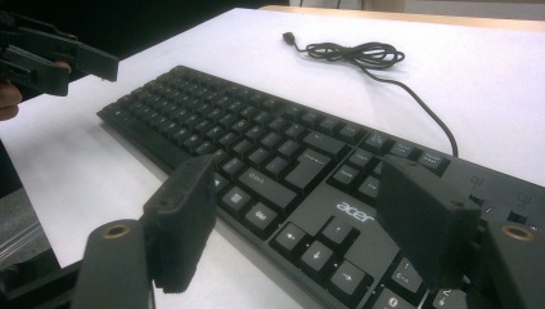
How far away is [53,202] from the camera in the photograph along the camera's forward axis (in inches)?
9.83

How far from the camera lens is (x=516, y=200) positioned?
0.500ft

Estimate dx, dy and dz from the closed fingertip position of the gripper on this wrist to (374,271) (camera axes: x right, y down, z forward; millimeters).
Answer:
(43, 52, 28)

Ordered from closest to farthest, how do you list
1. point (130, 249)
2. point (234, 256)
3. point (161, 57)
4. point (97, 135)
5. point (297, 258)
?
point (130, 249) < point (297, 258) < point (234, 256) < point (97, 135) < point (161, 57)

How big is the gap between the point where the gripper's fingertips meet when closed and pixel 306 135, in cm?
11.3

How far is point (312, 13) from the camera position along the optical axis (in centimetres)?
53.1

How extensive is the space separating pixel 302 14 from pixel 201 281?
0.507m

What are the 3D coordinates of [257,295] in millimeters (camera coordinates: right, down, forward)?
(-8, 80, 158)

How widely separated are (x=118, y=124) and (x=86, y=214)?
0.359 feet

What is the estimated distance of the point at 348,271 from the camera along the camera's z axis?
0.465ft

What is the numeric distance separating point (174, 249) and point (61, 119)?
40.2 cm

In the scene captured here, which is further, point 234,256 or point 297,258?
point 234,256

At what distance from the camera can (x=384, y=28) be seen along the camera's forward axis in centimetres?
41.0

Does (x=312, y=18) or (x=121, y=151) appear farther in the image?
(x=312, y=18)

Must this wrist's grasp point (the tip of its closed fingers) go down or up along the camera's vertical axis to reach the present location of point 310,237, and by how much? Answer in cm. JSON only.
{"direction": "down", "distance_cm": 4.1}

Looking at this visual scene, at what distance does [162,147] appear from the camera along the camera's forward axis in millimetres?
253

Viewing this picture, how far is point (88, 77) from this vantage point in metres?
0.468

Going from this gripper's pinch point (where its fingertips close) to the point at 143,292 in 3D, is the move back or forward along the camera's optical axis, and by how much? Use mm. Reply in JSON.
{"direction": "back", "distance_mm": 63}

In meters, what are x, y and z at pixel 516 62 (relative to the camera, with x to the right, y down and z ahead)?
(0.250, -0.094, 0.284)

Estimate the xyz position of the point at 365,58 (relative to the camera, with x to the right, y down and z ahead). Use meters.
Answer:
(0.111, -0.113, 0.330)

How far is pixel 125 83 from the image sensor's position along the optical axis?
42.5 cm

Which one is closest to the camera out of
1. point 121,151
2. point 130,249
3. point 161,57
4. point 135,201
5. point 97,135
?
point 130,249

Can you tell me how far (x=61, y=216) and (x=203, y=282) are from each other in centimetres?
15.3

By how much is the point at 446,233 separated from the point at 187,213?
6.3cm

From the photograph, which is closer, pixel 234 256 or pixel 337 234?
pixel 337 234

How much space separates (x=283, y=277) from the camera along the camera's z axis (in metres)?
0.164

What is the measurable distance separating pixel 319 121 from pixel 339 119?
1.7cm
